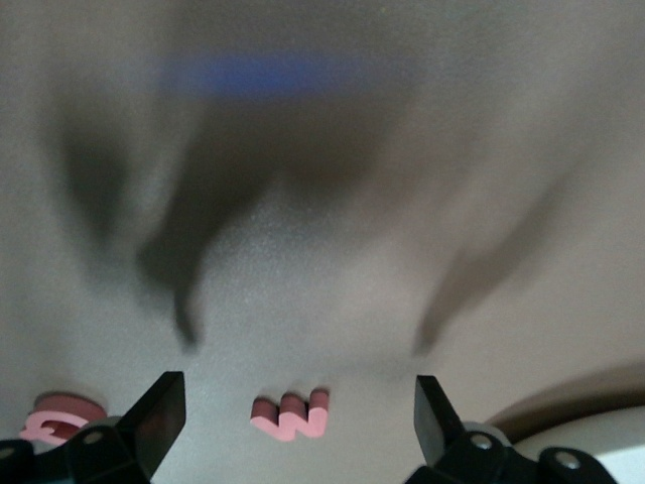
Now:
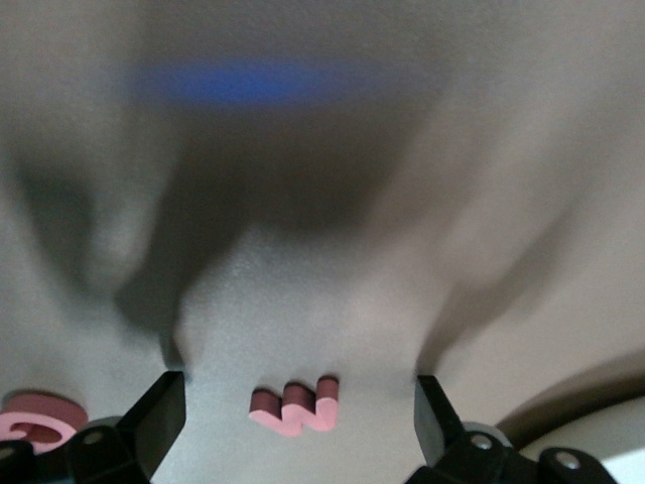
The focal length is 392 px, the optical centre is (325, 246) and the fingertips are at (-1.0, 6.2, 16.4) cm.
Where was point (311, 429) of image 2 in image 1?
[303, 436]
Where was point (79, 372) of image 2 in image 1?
[103, 375]
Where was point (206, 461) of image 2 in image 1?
[207, 462]
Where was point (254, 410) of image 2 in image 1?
[254, 417]
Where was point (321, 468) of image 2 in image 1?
[312, 472]
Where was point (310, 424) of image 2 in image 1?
[303, 430]
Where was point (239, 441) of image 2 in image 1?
[239, 444]
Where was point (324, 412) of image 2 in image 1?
[315, 420]
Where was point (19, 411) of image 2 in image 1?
[49, 410]
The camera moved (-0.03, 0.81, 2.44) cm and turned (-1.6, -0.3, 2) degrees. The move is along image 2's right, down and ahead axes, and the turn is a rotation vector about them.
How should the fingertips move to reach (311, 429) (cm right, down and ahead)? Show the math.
In image 1: (303, 436)
Lens distortion: small
Corrected for the turn = (303, 436) rotated by (1.6, 0.3, -2) degrees = (312, 423)
Parallax in y = 423 - 429 = -6 px, too small to triangulate
Estimated depth ≈ 17.5 cm
Right of the camera = (x - centre x) × depth / focal length = (311 - 325) × 17.5 / 392 = -0.6 cm
Down from the camera = (y - centre y) × depth / focal length = (429 - 246) × 17.5 / 392 = 8.2 cm
From the fingertips = (right, down, depth) - fingertips = (-0.6, 8.2, 17.5) - (-1.0, 6.2, 16.4) = (0.4, 2.0, 1.1) cm
If I closed now, would that point be between the fingertips? no
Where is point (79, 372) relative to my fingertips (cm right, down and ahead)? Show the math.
In image 1: (103, 375)
Lens distortion: small
Corrected for the turn = (103, 375) rotated by (1.6, 0.3, -2) degrees = (112, 370)
Parallax in x = 112 - 79 = 33 px
Pixels from centre = 112 - 325 = -213 px
Depth = (focal length × move right - pixels from centre × move ahead) / parallax = (392 × (-0.03) - (-213) × 2.44) / 33 = (-11.76 - (-519.72)) / 33 = 507.96 / 33 = 15.4 cm
Right of the camera = (x - centre x) × depth / focal length = (79 - 325) × 15.4 / 392 = -9.7 cm
Down from the camera = (y - centre y) × depth / focal length = (372 - 246) × 15.4 / 392 = 5.0 cm
From the fingertips = (right, down, depth) - fingertips = (-9.7, 5.0, 15.4) - (-1.0, 6.2, 16.4) = (-8.7, -1.2, -1.0) cm
If I closed now, would that point be between the fingertips? no
